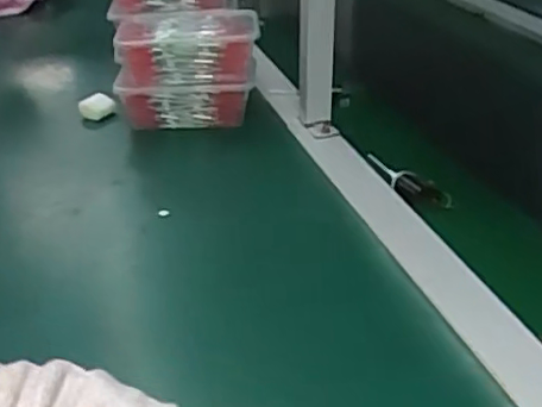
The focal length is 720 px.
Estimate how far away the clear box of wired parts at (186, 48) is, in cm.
83.4
